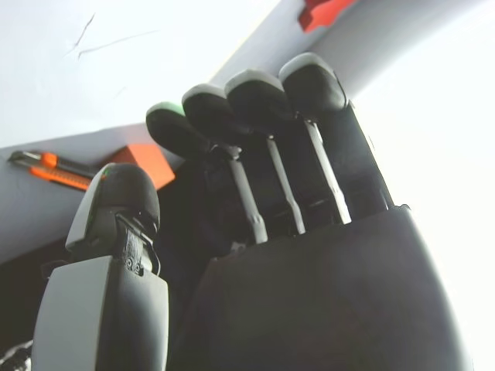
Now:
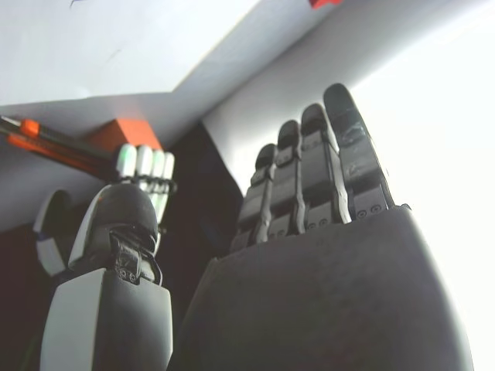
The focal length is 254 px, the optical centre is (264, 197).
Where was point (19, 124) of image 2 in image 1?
[39, 157]
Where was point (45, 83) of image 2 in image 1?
[60, 122]
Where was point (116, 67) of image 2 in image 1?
[123, 102]
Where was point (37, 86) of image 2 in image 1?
[53, 125]
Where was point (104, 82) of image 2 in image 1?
[114, 115]
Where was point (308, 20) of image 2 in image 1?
[303, 42]
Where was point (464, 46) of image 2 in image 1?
[458, 56]
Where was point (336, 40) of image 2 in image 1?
[332, 58]
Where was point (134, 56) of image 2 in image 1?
[140, 91]
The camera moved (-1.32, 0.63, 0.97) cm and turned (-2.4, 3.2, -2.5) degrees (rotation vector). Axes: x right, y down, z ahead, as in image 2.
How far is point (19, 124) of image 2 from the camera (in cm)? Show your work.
Match in image 1: (39, 157)
Lens distortion: too large to triangulate
Depth by eye ≈ 21.3 cm
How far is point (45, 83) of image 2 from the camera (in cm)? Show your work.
Match in image 1: (60, 122)
Lens distortion: small
With the camera's turn undone = (60, 122) rotated by (2.4, -3.2, 2.5) degrees = (36, 97)
Disparity in y = 97 − 83 = 14 px
Pixels from centre = 97 − 197 = -100 px
Depth = (focal length × move down − pixels from centre × move ahead) / disparity = (254 × 0.63 − (-100) × 0.97) / 14 = (160.02 − (-97)) / 14 = 257.02 / 14 = 18.4 cm
